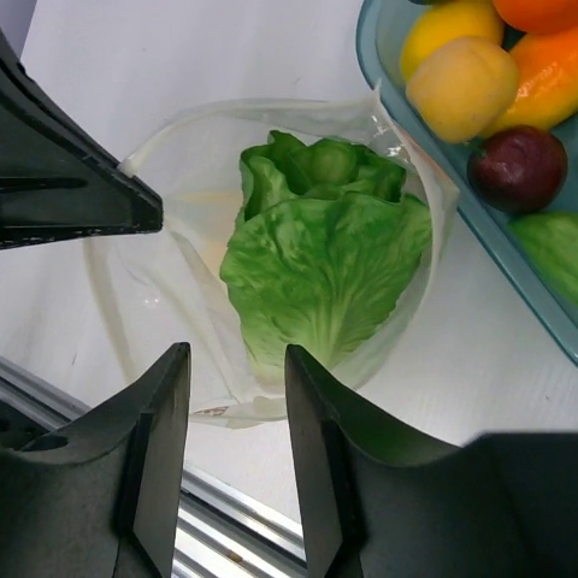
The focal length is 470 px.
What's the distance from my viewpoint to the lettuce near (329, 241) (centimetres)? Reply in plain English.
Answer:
Relative to the camera, the lettuce near (329, 241) sits at a depth of 22.0 cm.
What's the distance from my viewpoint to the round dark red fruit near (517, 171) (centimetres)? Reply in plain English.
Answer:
Relative to the camera, the round dark red fruit near (517, 171) sits at a depth of 30.2 cm.
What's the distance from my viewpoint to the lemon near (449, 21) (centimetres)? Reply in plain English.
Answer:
Relative to the camera, the lemon near (449, 21) sits at a depth of 33.0 cm.
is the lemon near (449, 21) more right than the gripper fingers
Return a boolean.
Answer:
true
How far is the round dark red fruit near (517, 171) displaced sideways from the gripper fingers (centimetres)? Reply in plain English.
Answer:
Laterally, the round dark red fruit near (517, 171) lies away from the gripper tips by 18.1 cm to the right.
